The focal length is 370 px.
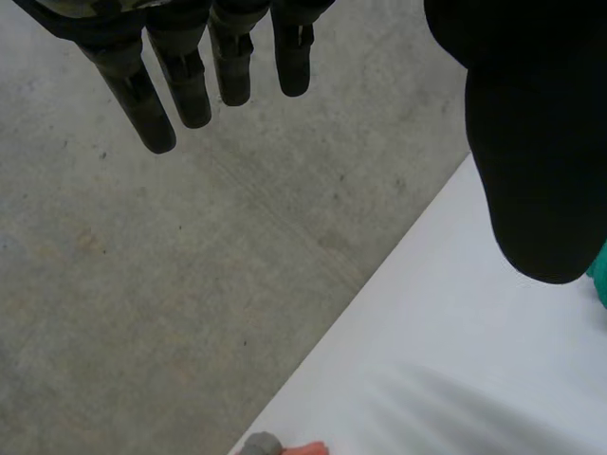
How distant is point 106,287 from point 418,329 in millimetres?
482

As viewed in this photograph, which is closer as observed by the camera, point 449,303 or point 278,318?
point 449,303

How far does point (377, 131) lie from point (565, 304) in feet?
1.707

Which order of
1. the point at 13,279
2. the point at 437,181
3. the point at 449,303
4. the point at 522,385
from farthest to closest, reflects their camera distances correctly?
the point at 437,181 > the point at 13,279 > the point at 449,303 > the point at 522,385

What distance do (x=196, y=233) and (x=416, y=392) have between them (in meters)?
0.435

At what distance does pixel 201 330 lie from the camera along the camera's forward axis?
62.7cm

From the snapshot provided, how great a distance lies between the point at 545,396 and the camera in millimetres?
252

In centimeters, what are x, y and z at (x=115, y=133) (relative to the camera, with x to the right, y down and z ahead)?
(-31.8, -16.4, 62.2)

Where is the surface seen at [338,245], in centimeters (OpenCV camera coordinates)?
(6.3, 2.7, 70.0)

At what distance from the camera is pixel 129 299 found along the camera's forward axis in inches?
23.79

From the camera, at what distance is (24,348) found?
1.845 ft

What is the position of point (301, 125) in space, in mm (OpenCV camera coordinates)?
(-6, -199, 703)

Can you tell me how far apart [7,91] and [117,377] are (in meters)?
0.489

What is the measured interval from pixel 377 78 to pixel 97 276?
0.636m

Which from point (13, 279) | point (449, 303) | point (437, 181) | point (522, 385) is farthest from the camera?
point (437, 181)

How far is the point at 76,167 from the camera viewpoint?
0.602 m

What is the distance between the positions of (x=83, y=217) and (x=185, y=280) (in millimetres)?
190

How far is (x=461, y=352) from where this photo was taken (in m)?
0.349

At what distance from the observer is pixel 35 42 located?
0.603m

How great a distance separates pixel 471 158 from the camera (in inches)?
29.72

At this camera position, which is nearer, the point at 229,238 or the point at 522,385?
the point at 522,385

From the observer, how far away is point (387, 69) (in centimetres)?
76.1
